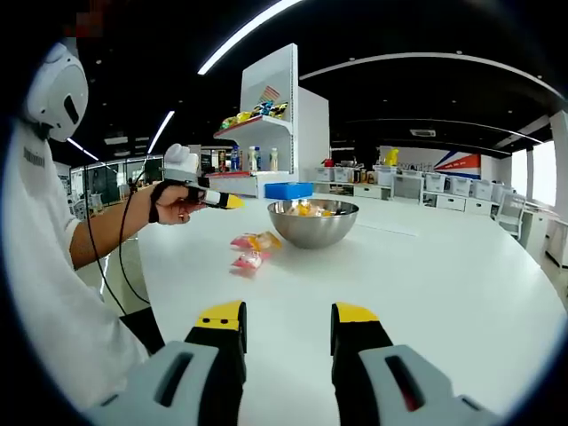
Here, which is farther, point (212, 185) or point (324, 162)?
point (324, 162)

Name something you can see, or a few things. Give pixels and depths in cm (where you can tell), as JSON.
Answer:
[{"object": "bowl", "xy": [312, 222], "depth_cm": 32.0}, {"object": "white shirt", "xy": [44, 266]}]

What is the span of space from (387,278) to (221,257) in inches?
12.36

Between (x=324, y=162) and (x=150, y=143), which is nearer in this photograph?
(x=324, y=162)

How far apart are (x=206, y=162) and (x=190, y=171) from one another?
7667 mm

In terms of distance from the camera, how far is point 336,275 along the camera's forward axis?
0.291 meters

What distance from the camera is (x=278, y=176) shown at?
1.256 meters

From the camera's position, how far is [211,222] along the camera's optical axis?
0.619 metres

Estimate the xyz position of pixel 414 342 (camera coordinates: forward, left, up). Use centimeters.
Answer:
(13.3, -13.1, -13.8)

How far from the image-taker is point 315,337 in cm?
16.6

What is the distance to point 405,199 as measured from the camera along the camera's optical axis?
2.066m

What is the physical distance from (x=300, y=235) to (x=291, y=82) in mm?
1370

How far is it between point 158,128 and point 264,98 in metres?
4.958

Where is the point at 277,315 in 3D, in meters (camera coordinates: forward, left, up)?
(0.203, 0.019, -0.123)

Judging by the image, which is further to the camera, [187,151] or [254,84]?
[254,84]

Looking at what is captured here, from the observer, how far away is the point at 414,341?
0.441 ft

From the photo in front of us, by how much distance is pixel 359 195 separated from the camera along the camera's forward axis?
98.29 inches

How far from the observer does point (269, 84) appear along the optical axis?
4.416 ft
